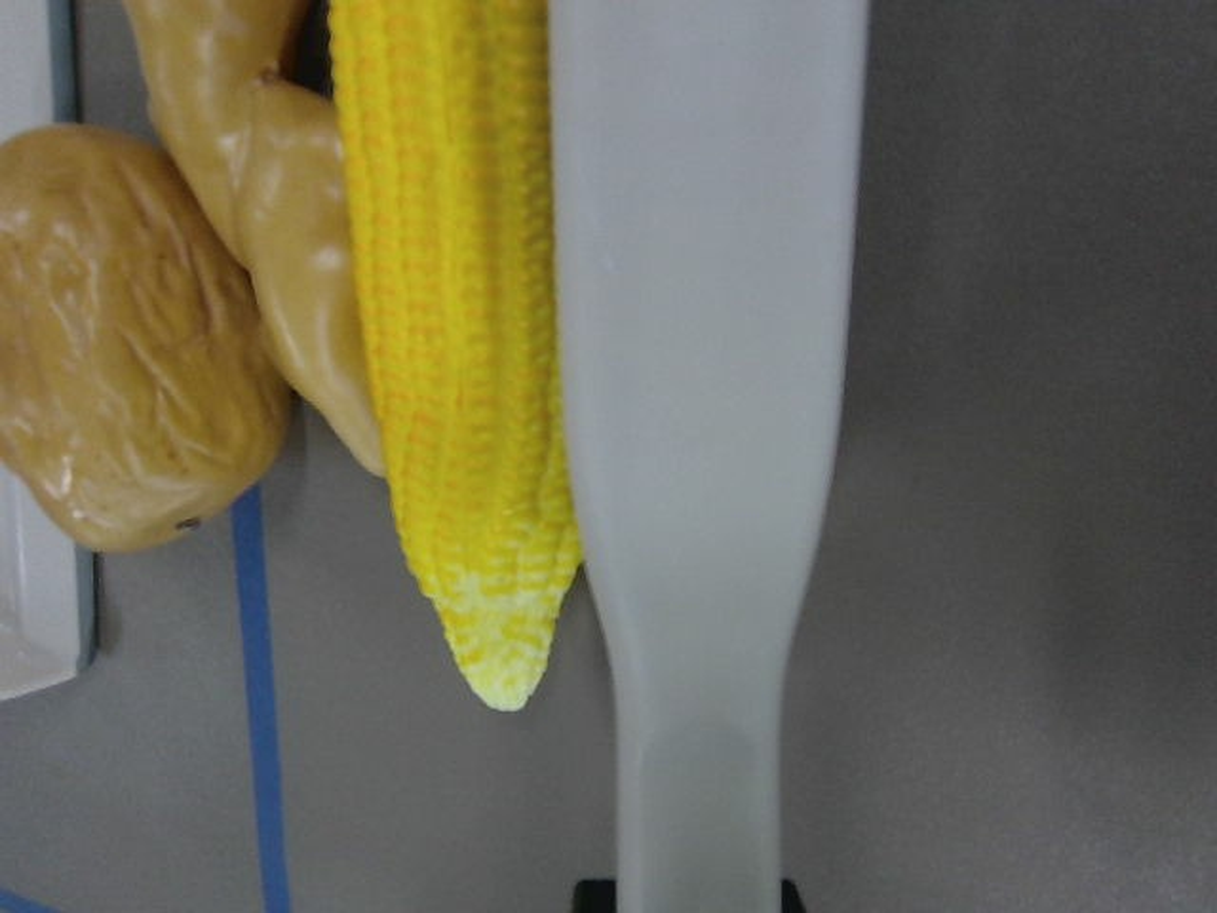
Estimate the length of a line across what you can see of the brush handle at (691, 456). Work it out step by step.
Actual size ~ 3.0 cm
Edge pixels: (571, 456), (831, 456)
Size in pixels = 831 - 571 = 260 px
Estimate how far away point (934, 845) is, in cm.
18.9
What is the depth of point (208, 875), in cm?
27.9
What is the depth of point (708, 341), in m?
0.095
